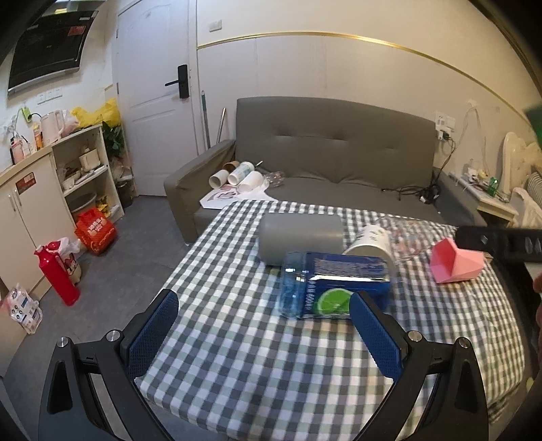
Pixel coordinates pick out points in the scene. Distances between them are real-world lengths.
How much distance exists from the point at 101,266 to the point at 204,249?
1164 millimetres

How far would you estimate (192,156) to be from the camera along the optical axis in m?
1.39

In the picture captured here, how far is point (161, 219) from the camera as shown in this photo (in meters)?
1.40

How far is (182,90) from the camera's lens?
1.09 meters

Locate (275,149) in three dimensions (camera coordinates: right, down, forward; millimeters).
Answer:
(66, -451, 1068)

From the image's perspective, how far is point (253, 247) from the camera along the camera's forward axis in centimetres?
31.4

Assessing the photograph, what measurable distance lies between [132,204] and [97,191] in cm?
38.7

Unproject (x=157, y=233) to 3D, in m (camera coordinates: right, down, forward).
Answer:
(-0.713, 0.004, 1.270)

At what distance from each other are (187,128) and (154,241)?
0.81 m

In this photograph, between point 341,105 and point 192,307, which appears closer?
point 192,307

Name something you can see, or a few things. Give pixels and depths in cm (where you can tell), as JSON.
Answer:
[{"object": "clear plastic cup", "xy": [406, 243]}, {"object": "grey sofa", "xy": [332, 153], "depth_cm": 99.5}, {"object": "blue-labelled clear bottle", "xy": [332, 285]}, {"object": "red bottle", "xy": [57, 275]}, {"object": "pink angular cup", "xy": [455, 261]}, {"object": "grey cup", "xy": [301, 239], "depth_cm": 23.9}]

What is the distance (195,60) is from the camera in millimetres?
958

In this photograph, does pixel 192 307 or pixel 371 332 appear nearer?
pixel 371 332

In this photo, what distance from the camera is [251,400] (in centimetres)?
13.9

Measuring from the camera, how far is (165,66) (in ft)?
3.30

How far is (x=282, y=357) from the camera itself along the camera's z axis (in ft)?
0.57

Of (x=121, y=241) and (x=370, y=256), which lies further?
(x=121, y=241)

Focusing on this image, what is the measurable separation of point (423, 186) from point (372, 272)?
1111mm
